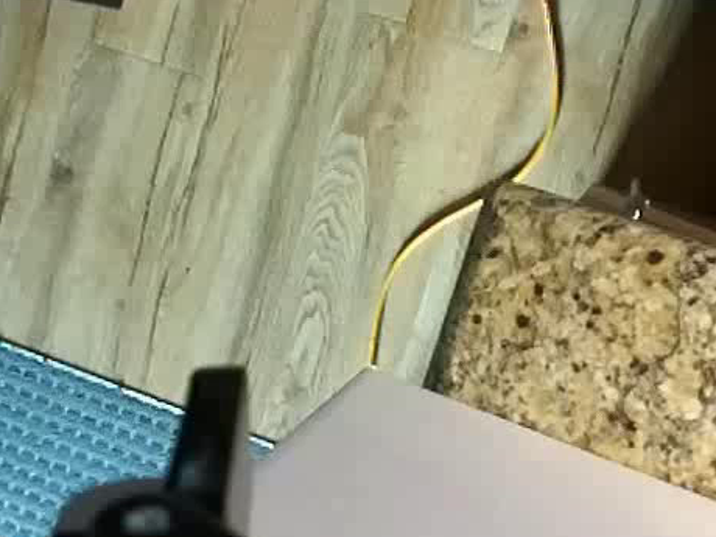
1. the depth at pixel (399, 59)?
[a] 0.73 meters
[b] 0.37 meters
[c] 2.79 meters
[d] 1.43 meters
d
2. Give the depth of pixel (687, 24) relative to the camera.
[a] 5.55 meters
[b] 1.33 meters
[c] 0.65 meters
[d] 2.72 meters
b
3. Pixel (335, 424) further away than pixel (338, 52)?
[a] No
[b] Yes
a
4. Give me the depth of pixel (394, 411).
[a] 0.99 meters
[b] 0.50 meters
b
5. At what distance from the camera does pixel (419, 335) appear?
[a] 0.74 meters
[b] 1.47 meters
b
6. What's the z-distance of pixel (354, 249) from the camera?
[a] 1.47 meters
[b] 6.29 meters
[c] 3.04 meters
a
